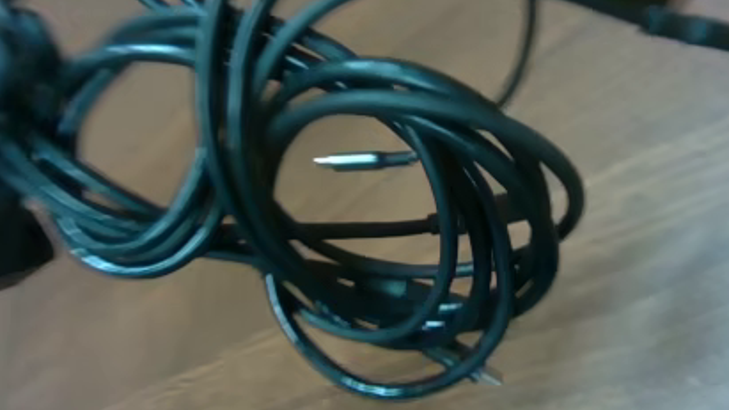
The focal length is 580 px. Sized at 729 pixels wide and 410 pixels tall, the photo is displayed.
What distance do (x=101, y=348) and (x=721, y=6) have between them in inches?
30.34

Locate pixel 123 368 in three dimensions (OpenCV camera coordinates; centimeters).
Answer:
(-29.2, 20.0, 71.6)

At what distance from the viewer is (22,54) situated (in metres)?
0.14

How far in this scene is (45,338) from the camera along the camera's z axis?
905 mm

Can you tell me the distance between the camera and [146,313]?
718 millimetres

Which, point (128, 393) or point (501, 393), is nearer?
point (501, 393)

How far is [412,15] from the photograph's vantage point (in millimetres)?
550

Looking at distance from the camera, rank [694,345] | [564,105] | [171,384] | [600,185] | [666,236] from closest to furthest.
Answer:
1. [694,345]
2. [666,236]
3. [600,185]
4. [564,105]
5. [171,384]

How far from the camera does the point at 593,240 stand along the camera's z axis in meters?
0.36

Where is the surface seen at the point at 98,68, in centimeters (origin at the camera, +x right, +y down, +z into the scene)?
(-6.5, -3.3, 15.1)

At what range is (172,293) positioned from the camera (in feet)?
2.25

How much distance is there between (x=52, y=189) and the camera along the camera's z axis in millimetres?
157

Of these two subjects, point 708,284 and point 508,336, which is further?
point 508,336

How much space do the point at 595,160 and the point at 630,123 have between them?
0.03 meters

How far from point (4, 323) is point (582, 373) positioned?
1.01m

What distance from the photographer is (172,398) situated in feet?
2.05

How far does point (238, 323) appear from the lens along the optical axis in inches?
22.99

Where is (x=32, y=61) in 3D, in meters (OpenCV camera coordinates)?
(-0.079, -0.034, 0.148)

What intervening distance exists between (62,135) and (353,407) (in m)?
0.35

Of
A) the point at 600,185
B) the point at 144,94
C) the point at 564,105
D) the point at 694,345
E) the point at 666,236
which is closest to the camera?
the point at 694,345

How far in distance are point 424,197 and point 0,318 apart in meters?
0.88

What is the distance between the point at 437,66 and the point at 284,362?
29.6 centimetres

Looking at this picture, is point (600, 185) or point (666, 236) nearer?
point (666, 236)
